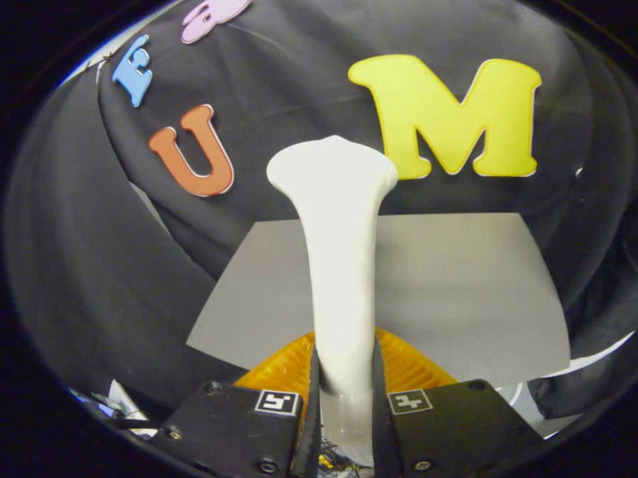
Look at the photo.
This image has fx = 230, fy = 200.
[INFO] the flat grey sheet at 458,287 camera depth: 21.3 cm
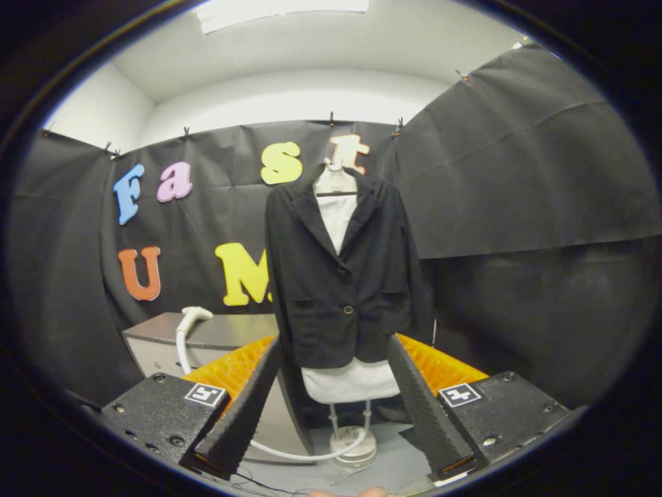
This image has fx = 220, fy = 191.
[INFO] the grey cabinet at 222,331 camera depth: 55.9 cm
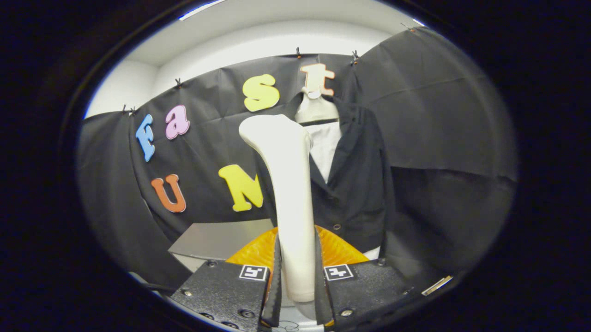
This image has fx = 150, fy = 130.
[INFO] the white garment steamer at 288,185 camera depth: 11.9 cm
